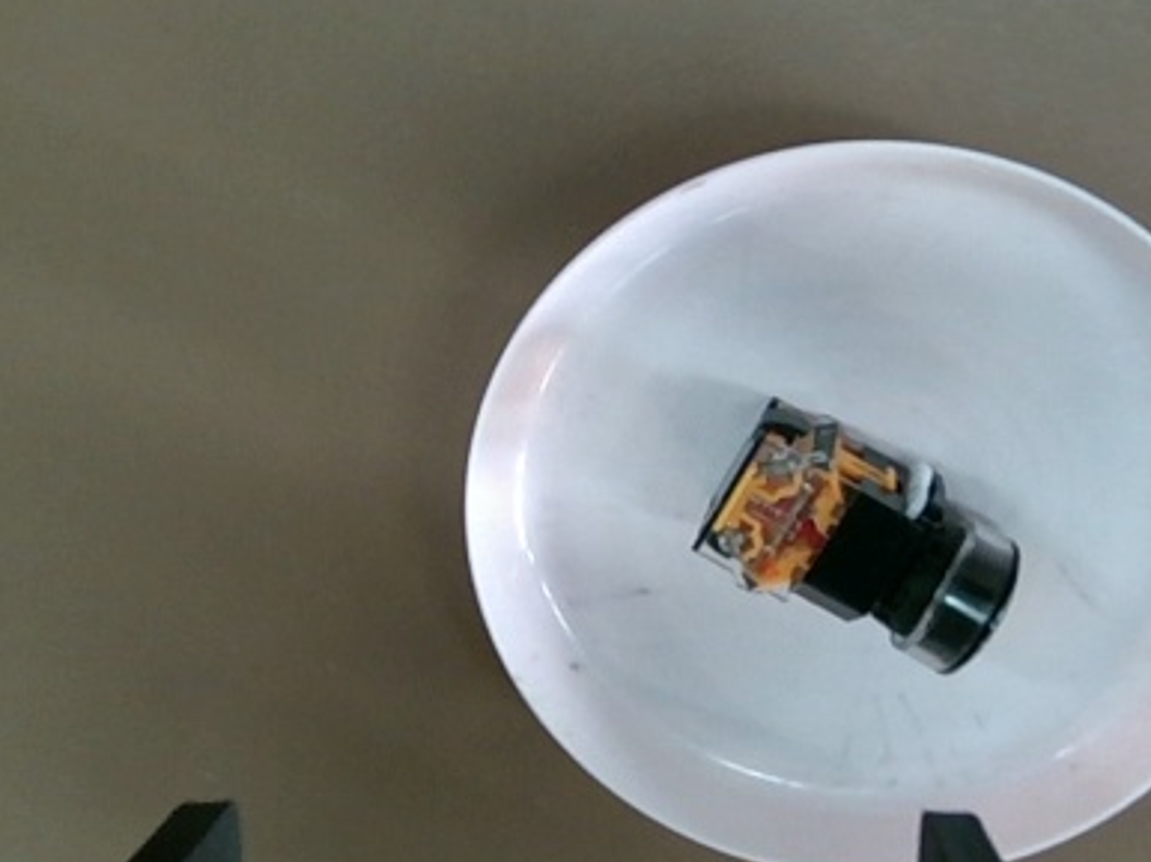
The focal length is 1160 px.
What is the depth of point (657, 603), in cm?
29.5
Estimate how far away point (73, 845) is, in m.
0.355
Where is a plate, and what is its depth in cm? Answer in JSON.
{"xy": [1063, 338], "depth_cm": 25.6}
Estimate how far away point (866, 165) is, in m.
0.240
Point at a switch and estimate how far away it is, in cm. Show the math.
Pixel: (854, 538)
Endpoints: (731, 475), (1003, 611)
Size in the image = sqrt((1003 - 731)^2 + (611 - 475)^2) = 304 px
Physical size ≈ 6.6 cm
Depth = focal length * physical size / size in the image = 1160 * 6.6 / 304 = 25.2 cm
